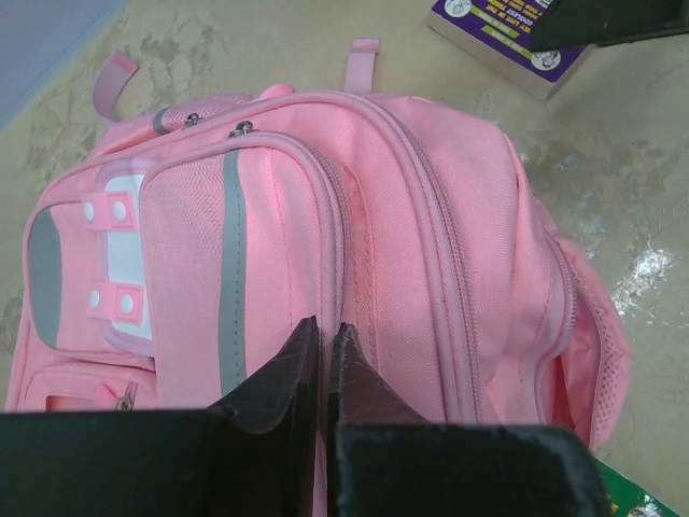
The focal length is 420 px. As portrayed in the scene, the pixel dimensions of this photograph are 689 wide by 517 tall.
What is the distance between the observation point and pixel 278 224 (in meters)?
0.15

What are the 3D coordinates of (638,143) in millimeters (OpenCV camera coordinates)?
(240, -98, 346)

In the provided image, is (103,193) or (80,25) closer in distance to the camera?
(103,193)

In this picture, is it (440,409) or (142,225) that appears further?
(142,225)

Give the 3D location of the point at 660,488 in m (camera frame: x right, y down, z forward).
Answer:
(0.227, 0.166, 0.305)

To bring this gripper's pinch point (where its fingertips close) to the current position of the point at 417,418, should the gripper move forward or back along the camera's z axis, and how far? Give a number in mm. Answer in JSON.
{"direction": "back", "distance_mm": 77}

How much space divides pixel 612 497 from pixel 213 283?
0.30 metres

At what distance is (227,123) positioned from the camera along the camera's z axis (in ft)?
0.62

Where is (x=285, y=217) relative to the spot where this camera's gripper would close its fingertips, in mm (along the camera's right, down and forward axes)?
(-16, -41, 6)

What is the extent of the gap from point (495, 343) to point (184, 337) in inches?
4.99

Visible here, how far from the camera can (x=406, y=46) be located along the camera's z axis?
39.4 cm

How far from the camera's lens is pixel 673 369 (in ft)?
1.03

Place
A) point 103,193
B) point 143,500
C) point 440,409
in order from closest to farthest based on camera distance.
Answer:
point 143,500 < point 440,409 < point 103,193

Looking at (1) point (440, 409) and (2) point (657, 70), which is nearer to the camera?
(1) point (440, 409)

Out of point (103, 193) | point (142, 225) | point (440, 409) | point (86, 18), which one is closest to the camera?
point (440, 409)

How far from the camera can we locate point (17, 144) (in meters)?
0.45

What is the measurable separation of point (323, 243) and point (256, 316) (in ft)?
0.13

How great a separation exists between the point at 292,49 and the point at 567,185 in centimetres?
28.9

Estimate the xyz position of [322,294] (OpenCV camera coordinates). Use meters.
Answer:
(-0.010, 0.011, 0.143)

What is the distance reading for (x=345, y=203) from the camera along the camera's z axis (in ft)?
0.51

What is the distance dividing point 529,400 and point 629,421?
17.7 cm

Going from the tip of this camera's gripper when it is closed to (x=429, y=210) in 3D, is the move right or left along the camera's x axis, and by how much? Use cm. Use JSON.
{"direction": "right", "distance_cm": 3.7}

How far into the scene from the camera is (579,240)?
0.34 metres

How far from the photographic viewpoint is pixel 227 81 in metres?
0.42

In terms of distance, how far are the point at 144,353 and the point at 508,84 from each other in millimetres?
358

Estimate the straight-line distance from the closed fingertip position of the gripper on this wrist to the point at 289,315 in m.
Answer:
0.02

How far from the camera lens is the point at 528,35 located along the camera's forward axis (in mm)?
352
